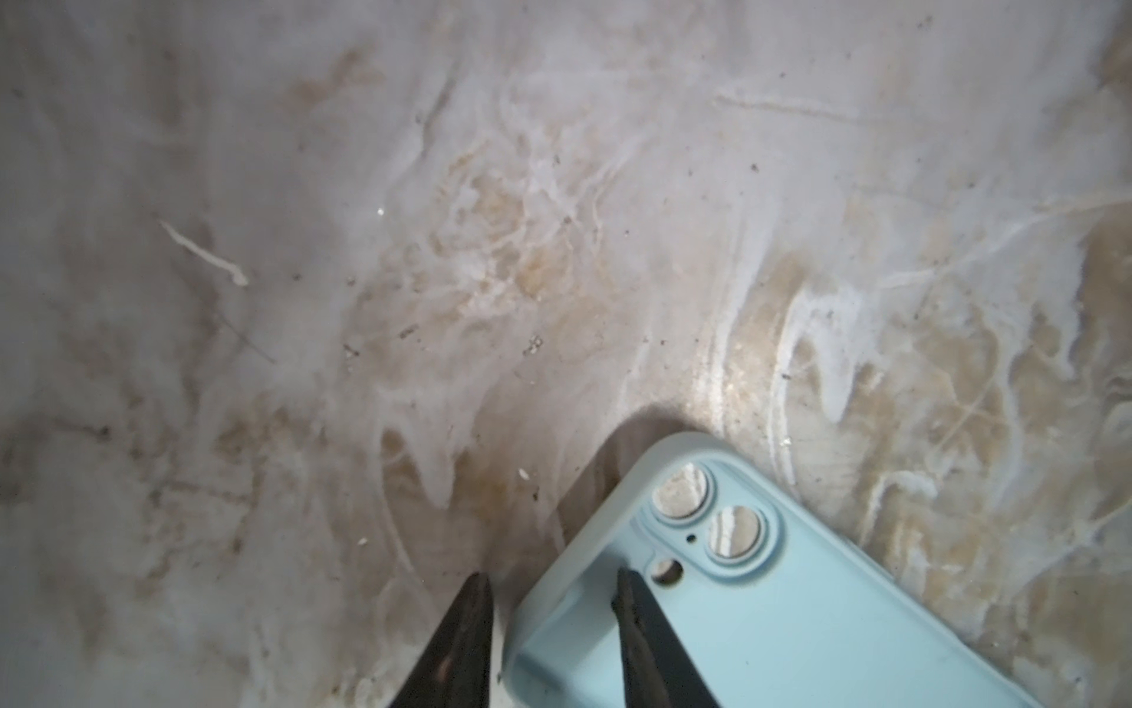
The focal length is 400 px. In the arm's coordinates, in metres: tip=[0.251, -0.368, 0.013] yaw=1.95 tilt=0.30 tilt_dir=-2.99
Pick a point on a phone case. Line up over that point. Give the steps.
Phone case: at (796, 623)
Spot straight below the gripper: (554, 601)
Gap right in the image ≈ 0.063 m
Gap up in the image ≈ -0.010 m
Image right, in the arm's axes = (cos(yaw), sin(yaw)) = (cos(1.95), sin(1.95)) = (-0.370, 0.929)
Image up, in the arm's axes = (-sin(yaw), cos(yaw)) = (-0.929, -0.370)
Move = gap right × image right + gap up × image up = 0.063 × (-0.370, 0.929) + (-0.010) × (-0.929, -0.370) = (-0.014, 0.062) m
Goal = tip + move = (0.251, -0.368) + (-0.014, 0.062) = (0.237, -0.306) m
Distance to move = √((-0.014)² + 0.062²) = 0.064 m
Lined up before the move (within 0.02 m)? 0.064 ≥ 0.02, so no
